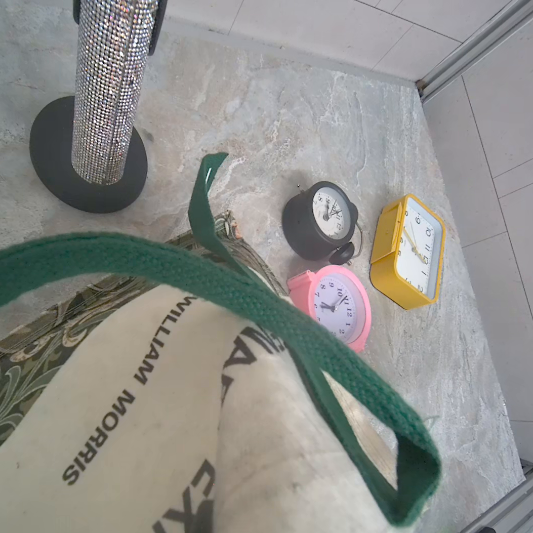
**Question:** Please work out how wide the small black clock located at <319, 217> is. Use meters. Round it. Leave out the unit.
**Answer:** 0.10

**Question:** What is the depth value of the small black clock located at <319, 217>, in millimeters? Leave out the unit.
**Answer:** 435

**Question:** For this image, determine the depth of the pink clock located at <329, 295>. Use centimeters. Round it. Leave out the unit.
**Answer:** 44

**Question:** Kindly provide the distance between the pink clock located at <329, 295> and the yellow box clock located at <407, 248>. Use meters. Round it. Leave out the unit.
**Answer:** 0.16

